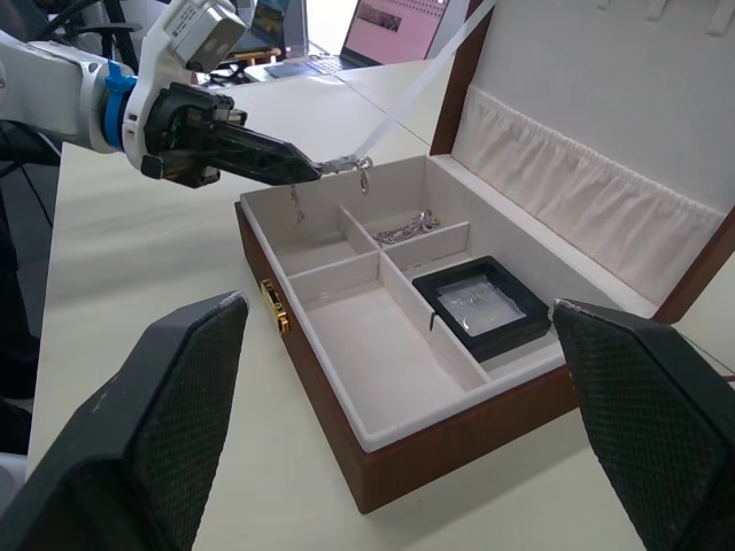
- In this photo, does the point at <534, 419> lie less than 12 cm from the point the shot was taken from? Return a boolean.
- false
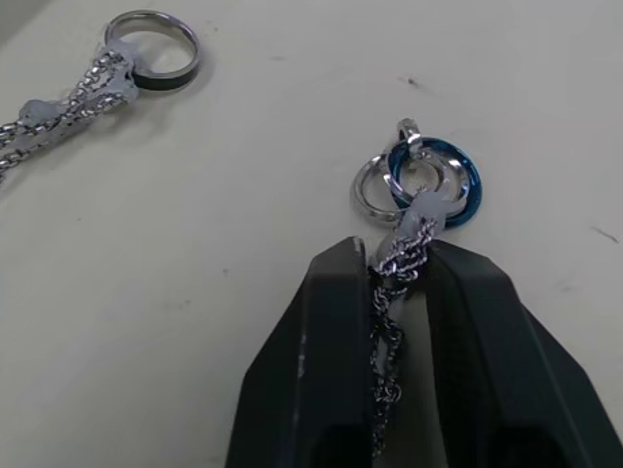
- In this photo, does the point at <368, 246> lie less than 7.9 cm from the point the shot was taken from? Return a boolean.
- false
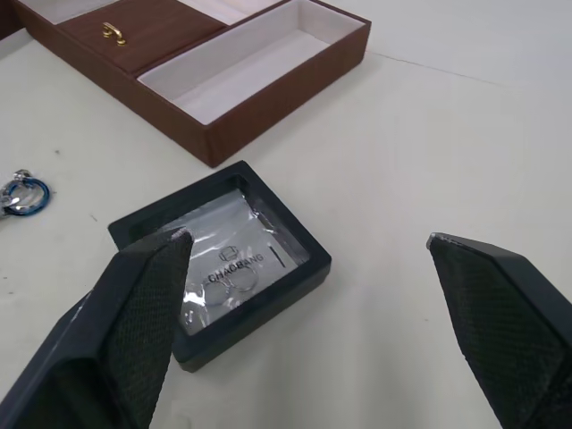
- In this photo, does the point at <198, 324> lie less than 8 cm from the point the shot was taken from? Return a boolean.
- false
